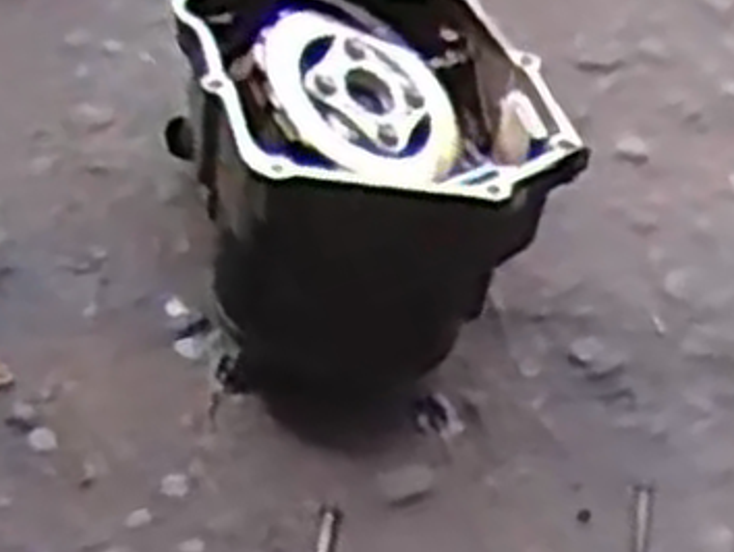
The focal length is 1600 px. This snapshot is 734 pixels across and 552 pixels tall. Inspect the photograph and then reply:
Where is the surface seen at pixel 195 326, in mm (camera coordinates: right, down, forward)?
(-87, 26, 814)

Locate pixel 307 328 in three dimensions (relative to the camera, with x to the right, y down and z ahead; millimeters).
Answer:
(-27, 24, 741)

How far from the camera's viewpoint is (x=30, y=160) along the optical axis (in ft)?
2.807

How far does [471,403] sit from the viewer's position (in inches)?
32.05

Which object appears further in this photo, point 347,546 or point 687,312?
point 687,312

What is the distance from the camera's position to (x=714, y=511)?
0.793m

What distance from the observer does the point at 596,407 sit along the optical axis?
2.693 feet

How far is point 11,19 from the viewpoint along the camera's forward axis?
2.992ft

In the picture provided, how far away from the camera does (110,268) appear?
2.709 feet

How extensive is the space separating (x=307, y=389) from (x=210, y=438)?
0.054m

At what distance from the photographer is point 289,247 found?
70.1cm

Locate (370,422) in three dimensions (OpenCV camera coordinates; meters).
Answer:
(0.001, 0.072, 0.796)

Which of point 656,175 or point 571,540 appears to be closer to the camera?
point 571,540

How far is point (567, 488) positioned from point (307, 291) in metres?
0.172

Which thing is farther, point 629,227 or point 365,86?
point 629,227

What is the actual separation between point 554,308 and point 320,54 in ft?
0.616

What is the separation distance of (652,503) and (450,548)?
10.6cm

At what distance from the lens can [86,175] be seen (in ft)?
2.836

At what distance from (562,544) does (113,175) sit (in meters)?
0.310

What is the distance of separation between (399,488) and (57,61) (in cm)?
31.9

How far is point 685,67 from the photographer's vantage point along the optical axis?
37.53 inches
